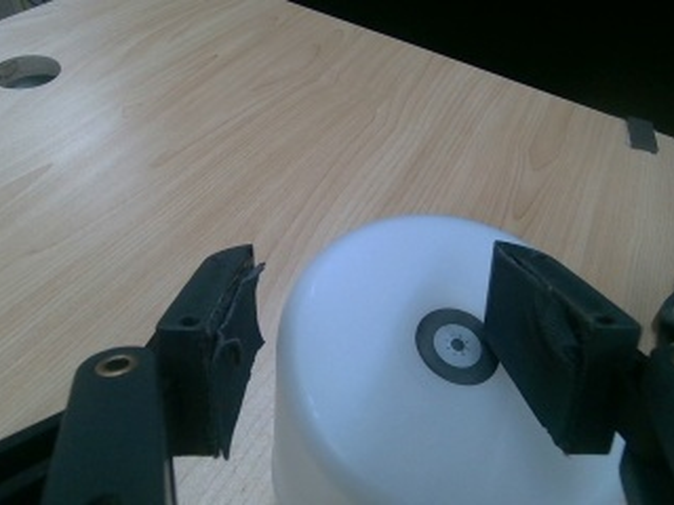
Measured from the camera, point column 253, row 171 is 30.8 cm away.
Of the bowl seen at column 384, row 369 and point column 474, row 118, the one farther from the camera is point column 474, row 118.
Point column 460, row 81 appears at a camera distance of 41.4 cm.
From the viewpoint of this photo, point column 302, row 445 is 9.4 cm away.
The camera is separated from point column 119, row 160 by 29.9 cm.
